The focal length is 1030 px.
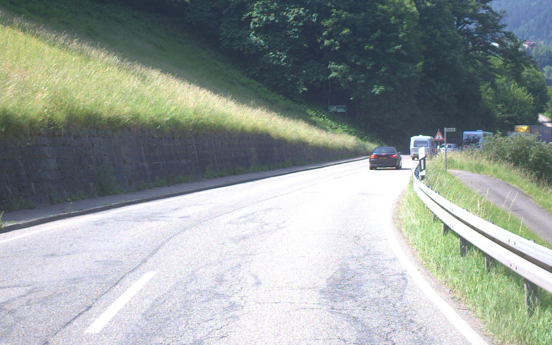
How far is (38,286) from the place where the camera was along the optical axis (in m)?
11.3

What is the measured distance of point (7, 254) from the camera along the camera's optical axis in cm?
1475

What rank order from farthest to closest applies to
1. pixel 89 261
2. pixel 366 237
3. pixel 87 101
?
pixel 87 101 > pixel 366 237 > pixel 89 261

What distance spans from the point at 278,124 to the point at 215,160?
17.0m

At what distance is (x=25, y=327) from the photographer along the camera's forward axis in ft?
28.7

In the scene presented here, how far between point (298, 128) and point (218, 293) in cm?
5617

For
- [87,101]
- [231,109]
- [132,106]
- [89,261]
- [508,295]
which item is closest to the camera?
[508,295]

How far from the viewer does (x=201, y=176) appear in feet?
132

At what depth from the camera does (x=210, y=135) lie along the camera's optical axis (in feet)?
143

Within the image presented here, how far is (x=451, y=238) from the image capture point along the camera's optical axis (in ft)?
43.7

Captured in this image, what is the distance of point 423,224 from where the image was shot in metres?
16.6

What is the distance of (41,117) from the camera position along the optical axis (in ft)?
83.2

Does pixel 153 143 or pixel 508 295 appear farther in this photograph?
pixel 153 143

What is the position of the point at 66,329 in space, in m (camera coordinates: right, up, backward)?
(-1.76, -1.31, -8.66)

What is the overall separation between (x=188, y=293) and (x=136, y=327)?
187 cm

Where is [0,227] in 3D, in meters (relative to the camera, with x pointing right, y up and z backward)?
(-5.11, -1.00, -19.08)

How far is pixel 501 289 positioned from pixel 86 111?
21.5 meters

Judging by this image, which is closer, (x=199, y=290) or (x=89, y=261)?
(x=199, y=290)

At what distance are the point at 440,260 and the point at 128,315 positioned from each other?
469 centimetres

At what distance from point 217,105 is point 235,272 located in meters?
34.3

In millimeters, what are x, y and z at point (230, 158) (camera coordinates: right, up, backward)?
(-2057, 632, -46425)

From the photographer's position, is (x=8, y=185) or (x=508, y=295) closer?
(x=508, y=295)

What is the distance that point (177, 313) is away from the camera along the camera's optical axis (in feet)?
31.3
